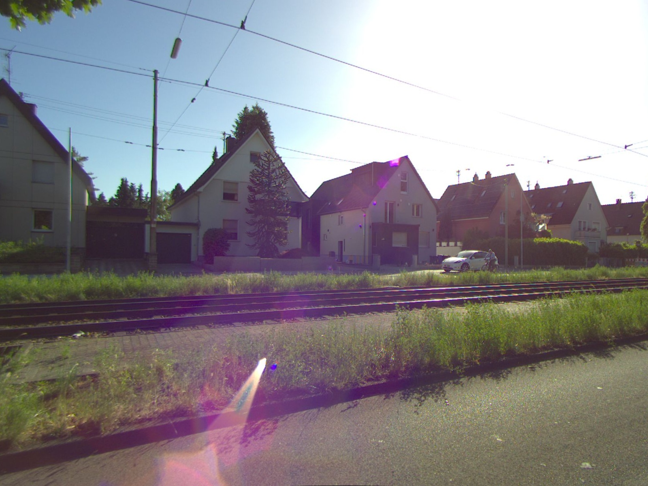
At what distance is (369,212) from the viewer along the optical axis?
36046 mm

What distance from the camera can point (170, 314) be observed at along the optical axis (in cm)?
948

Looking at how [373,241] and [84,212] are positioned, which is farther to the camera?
[373,241]

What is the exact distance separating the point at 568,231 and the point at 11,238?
57228 mm

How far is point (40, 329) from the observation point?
7.87m

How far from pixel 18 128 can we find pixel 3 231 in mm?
5867

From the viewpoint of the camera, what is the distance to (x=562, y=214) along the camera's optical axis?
172 ft

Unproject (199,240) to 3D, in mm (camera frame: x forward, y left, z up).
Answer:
(29249, 8932, 196)

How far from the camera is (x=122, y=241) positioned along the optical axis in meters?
28.2

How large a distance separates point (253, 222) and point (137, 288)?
1614cm

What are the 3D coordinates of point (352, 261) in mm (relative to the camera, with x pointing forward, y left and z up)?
(37845, -2793, -1656)

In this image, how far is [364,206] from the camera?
35.9 meters

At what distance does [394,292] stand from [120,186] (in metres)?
75.4

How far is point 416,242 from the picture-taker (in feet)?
127

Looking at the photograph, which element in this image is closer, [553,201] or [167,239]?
[167,239]

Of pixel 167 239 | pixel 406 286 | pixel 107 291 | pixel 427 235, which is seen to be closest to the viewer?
pixel 107 291

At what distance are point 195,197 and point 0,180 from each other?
11.0 metres

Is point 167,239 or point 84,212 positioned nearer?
point 84,212

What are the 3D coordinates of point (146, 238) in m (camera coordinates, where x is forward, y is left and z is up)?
(27.67, 11.99, 0.30)

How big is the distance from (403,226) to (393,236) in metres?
1.30

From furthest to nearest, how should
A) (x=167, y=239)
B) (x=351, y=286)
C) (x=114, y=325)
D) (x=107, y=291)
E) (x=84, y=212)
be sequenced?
(x=167, y=239) → (x=84, y=212) → (x=351, y=286) → (x=107, y=291) → (x=114, y=325)

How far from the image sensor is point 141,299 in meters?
11.3

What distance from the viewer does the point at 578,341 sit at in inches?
239
